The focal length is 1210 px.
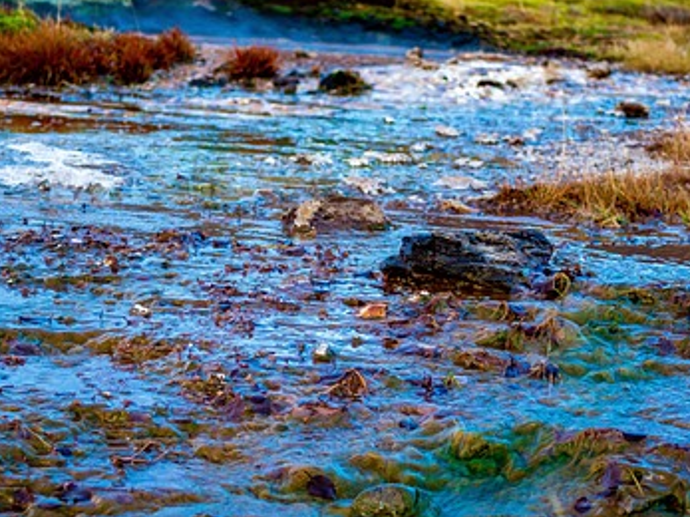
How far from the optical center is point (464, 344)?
456 cm

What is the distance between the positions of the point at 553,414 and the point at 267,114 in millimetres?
8090

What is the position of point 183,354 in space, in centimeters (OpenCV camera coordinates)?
(-57, 34, 427)

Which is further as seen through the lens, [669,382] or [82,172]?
[82,172]

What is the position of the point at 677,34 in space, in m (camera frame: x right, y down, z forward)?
(6.04, -4.08, 22.21)

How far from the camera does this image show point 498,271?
5.41 metres

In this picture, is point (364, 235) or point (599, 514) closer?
point (599, 514)

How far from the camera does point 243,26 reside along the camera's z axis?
22.6m

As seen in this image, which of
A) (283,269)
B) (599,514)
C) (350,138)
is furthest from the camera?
(350,138)

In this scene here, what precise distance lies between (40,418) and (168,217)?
3047 mm

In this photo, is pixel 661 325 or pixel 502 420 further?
pixel 661 325

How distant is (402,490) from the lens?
3.32 m

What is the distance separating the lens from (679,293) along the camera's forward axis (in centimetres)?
529

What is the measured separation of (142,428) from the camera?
3.66 m

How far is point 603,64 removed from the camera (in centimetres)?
1881

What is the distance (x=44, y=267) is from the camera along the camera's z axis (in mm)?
5331

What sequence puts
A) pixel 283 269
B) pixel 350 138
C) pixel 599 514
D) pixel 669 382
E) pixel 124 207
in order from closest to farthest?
pixel 599 514
pixel 669 382
pixel 283 269
pixel 124 207
pixel 350 138

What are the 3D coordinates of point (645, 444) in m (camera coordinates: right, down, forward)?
(0.90, 0.56, 3.66)

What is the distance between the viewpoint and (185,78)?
14023 millimetres

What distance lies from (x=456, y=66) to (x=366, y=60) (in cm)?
176

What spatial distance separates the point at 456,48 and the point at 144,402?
19.0 metres

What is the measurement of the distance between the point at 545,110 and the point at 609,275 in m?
7.24

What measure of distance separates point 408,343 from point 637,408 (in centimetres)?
93
